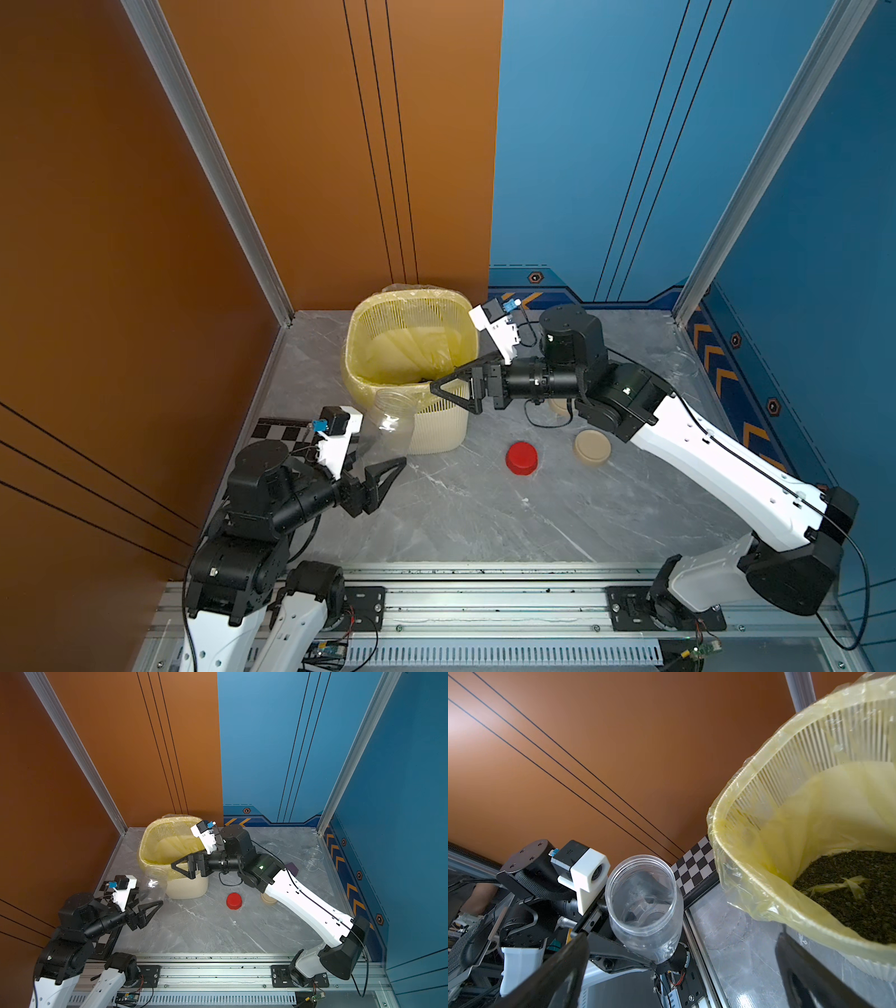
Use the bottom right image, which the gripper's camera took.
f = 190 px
Compute the distance along the gripper's forward axis from the finger tips to the tea leaves at (884, 899). A rough figure will do. Spell it out.
Seventeen centimetres
Relative to my gripper, is the tea leaves at (884, 899) on the left or the right?
Right
